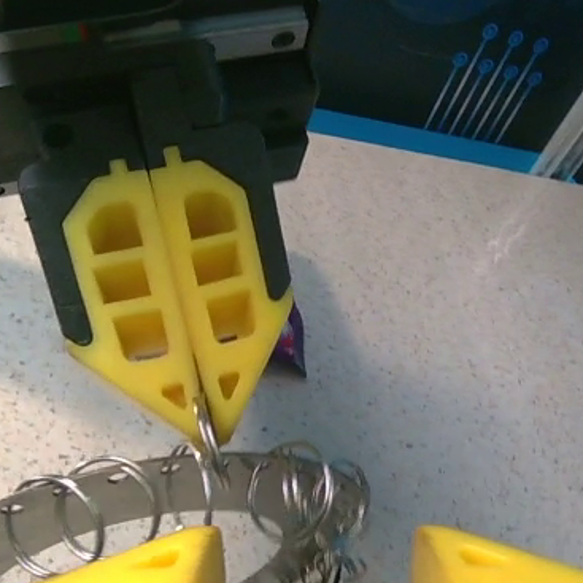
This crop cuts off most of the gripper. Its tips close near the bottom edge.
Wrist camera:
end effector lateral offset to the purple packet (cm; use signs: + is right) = -1.5
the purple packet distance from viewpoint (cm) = 43.6
